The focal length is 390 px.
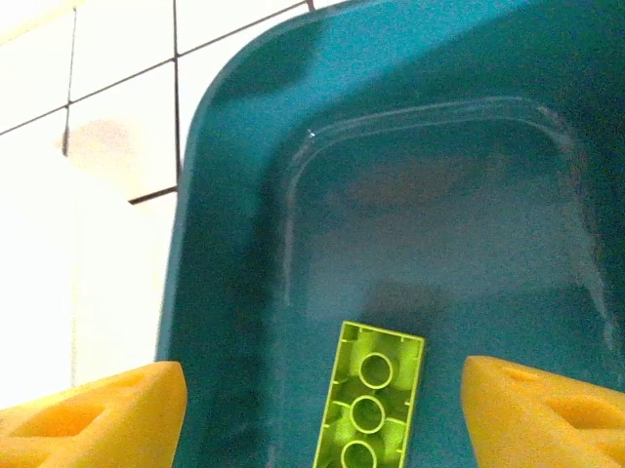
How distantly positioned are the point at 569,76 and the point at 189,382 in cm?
17.9

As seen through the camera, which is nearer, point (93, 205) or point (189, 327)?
point (189, 327)

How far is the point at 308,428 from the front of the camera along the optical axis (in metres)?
0.167

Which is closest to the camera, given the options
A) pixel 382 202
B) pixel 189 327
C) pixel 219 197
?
pixel 189 327

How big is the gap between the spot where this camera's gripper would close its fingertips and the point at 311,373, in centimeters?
8.4

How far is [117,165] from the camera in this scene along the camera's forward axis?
25.6 cm

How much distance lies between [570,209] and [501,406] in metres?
0.113

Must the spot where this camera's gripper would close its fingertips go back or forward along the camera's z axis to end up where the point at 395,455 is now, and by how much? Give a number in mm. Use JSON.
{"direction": "forward", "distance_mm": 47}

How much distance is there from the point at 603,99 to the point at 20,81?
40.7cm

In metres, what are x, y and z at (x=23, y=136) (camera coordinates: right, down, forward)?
(-0.228, -0.081, 0.302)

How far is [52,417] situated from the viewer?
2.72 inches

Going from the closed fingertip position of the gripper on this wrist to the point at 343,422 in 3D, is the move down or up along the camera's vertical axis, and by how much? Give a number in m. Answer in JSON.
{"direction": "down", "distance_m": 0.038}

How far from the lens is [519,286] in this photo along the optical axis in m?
0.153

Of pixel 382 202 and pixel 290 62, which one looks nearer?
pixel 290 62

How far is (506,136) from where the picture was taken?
16.9 centimetres

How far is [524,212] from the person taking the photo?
15.9 centimetres

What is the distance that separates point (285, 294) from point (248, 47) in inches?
4.29

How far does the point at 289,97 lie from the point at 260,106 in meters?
0.014

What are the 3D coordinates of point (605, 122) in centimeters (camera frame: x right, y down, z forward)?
(10.9, -4.3, 14.2)

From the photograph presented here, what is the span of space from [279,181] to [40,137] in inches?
8.74

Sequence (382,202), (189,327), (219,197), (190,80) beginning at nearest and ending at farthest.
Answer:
1. (189,327)
2. (219,197)
3. (382,202)
4. (190,80)

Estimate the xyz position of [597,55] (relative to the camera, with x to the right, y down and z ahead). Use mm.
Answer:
(96, -62, 129)

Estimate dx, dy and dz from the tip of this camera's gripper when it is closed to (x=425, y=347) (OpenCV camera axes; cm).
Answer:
(4.2, 0.8, 5.6)

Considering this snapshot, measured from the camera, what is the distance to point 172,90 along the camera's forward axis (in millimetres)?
256

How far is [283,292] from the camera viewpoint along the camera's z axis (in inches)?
7.31

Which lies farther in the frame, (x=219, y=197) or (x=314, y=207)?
(x=314, y=207)

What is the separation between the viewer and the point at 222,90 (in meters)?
0.153
